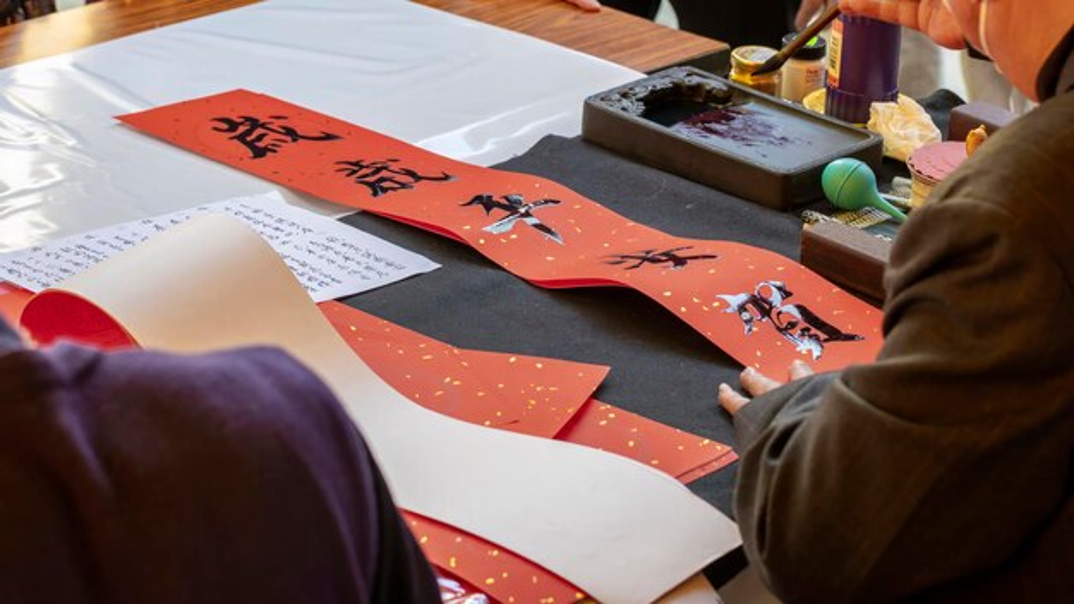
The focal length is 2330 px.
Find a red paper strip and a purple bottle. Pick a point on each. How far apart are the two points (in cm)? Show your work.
Red paper strip: pixel (532, 230), depth ≈ 181.1 cm
Purple bottle: pixel (862, 67), depth ≈ 196.9 cm
Difference across the image ≈ 31.3 cm
Depth difference = 196.9 - 181.1 = 15.8 cm
Total distance = sqrt(difference across the image^2 + depth difference^2) = sqrt(31.3^2 + 15.8^2) = 35.1 cm
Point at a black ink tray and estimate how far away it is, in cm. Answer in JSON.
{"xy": [726, 136], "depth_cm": 192.2}
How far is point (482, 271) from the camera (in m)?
1.757
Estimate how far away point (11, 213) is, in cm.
186.3
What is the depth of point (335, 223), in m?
1.832
